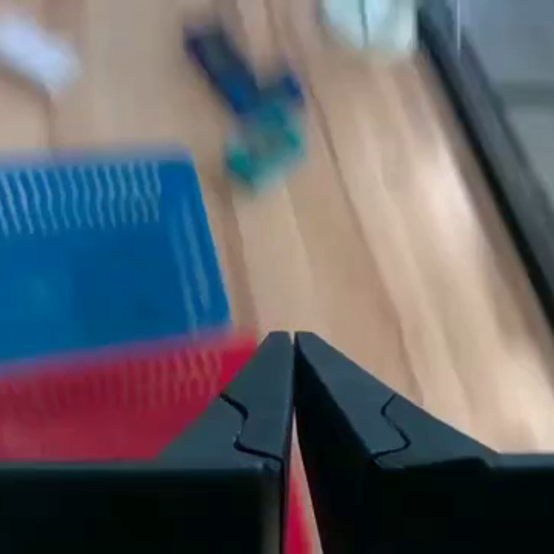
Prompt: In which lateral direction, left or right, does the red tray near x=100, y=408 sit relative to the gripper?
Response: Left.

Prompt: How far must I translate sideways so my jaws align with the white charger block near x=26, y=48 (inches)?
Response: Left: 7.0 in.

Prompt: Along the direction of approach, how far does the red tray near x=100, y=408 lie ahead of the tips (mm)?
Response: Approx. 144 mm.

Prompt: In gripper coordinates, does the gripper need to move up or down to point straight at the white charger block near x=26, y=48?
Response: Up.

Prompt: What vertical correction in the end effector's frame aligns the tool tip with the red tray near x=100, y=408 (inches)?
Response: Down: 4.5 in.

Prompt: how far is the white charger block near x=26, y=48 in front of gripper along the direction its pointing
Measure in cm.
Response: Approx. 30.0 cm.

